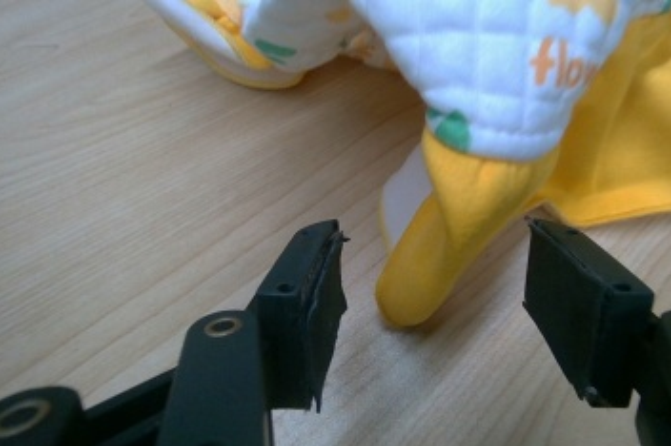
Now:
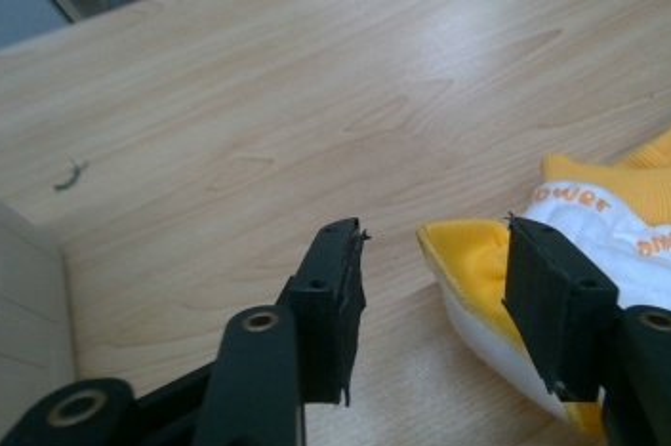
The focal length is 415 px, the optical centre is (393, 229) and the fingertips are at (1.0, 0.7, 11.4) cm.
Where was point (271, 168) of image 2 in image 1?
[57, 52]
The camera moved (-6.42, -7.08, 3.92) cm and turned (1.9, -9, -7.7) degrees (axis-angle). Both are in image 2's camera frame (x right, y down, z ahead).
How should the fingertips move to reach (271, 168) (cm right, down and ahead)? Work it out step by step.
In image 1: (57, 52)
Lens distortion: small
With the camera's turn undone = (57, 52) rotated by (-1.9, 9, 7.7) degrees = (179, 50)
Parallax in y = 50 - 168 = -118 px
Pixels from centre = 50 - 229 = -179 px
Depth = (focal length * move down - pixels from centre * move ahead) / parallax = (415 * (-7.08) - (-179) * 3.92) / (-118) = (-2938.2 - (-701.68)) / (-118) = -2236.52 / (-118) = 19.0 cm
Right of the camera = (x - centre x) * depth / focal length = (271 - 393) * 19.0 / 415 = -5.6 cm
Down from the camera = (y - centre y) * depth / focal length = (168 - 229) * 19.0 / 415 = -2.8 cm
Offset = (right, down, depth) - fingertips = (-5.6, -2.8, 19.0) - (1.0, 0.7, 11.4) = (-6.6, -3.5, 7.6) cm
Between the fingers? no
